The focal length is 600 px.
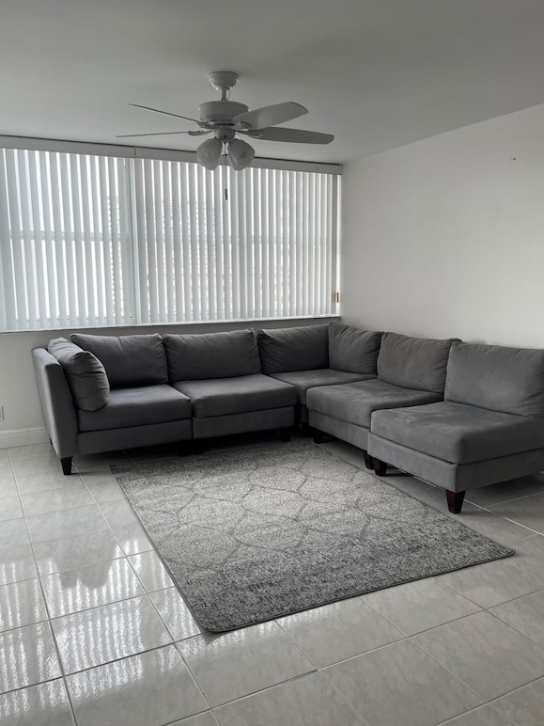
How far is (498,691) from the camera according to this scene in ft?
6.75

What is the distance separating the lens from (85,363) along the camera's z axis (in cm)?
423

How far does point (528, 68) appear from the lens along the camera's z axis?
3.22 meters

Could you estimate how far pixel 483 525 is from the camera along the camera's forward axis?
3368 millimetres

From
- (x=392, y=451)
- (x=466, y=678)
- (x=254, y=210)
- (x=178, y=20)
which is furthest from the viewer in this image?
(x=254, y=210)

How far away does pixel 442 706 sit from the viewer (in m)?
1.99

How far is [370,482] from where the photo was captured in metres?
4.08

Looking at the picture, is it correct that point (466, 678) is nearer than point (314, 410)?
Yes

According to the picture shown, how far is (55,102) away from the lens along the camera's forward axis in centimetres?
385

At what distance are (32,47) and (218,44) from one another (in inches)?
35.1

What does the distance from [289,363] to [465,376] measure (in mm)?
1905

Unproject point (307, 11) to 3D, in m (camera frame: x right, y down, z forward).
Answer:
(0.15, -1.47, 2.50)

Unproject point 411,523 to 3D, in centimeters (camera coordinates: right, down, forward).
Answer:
(79, 91, 340)

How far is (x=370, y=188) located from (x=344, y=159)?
1.42 feet

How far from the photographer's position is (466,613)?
252cm

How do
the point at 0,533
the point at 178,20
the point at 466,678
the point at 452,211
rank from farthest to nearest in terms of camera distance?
the point at 452,211, the point at 0,533, the point at 178,20, the point at 466,678

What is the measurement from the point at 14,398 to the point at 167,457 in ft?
4.70

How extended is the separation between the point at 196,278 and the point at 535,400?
10.5ft

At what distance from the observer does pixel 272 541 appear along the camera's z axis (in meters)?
3.23

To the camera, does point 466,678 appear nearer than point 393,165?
Yes

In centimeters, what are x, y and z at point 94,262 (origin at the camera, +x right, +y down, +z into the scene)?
(-154, -87, 524)

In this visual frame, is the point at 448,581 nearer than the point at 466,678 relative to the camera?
No

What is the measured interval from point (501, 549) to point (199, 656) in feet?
5.37
